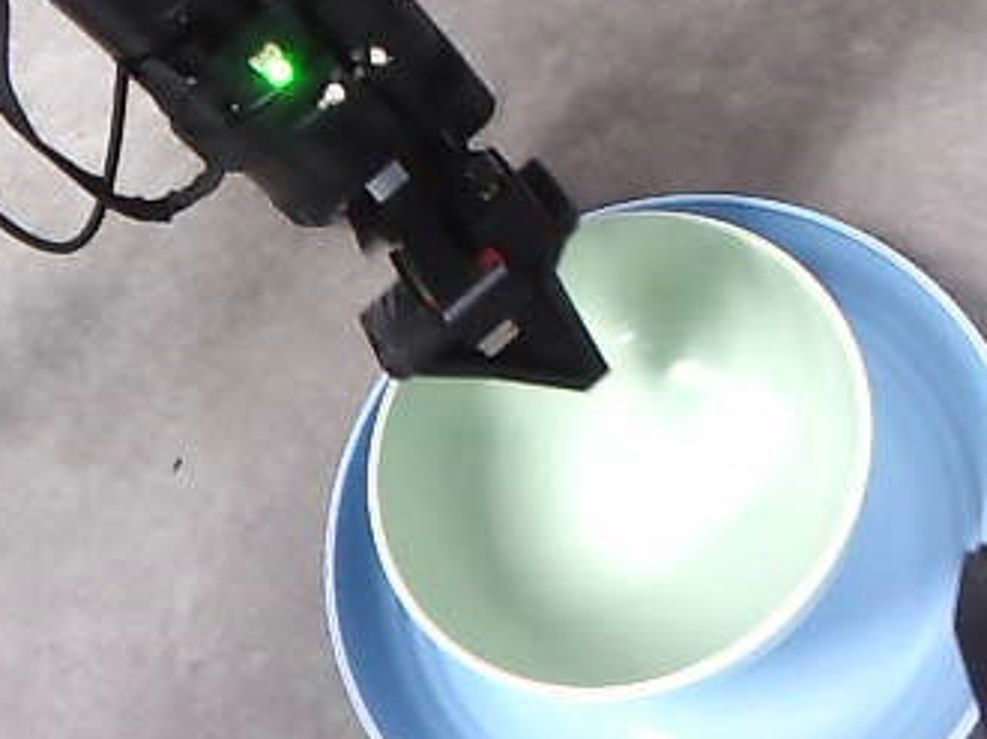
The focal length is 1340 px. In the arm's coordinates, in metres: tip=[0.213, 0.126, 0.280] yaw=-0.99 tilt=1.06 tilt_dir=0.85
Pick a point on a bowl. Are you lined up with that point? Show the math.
Bowl: at (632, 486)
Going straight down, the gripper lands: below the picture
Offset right in the picture ≈ -0.055 m
Offset up in the picture ≈ 0.134 m
Picture right, in the arm's axes = (cos(yaw), sin(yaw)) = (cos(-0.99), sin(-0.99)) = (0.549, -0.836)
Picture up, in the arm's axes = (-sin(yaw), cos(yaw)) = (0.836, 0.549)
Move = offset right · picture right + offset up · picture up = -0.055 · (0.549, -0.836) + 0.134 · (0.836, 0.549) = (0.082, 0.120) m
New position = tip + move = (0.213, 0.126) + (0.082, 0.120) = (0.295, 0.246) m
Distance to move = √(0.082² + 0.120²) = 0.145 m
Lined up (within 0.02 m)? 0.145 ≥ 0.02, so no
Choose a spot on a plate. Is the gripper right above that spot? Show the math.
Plate: at (916, 692)
Going straight down, the gripper lands: below the picture
Offset right in the picture ≈ 0.012 m
Offset up in the picture ≈ 0.066 m
Picture right, in the arm's axes = (cos(yaw), sin(yaw)) = (cos(-0.99), sin(-0.99)) = (0.549, -0.836)
Picture up, in the arm's axes = (-sin(yaw), cos(yaw)) = (0.836, 0.549)
Move = offset right · picture right + offset up · picture up = 0.012 · (0.549, -0.836) + 0.066 · (0.836, 0.549) = (0.062, 0.026) m
New position = tip + move = (0.213, 0.126) + (0.062, 0.026) = (0.275, 0.152) m
Distance to move = √(0.062² + 0.026²) = 0.067 m
Lined up (within 0.02 m)? 0.067 ≥ 0.02, so no
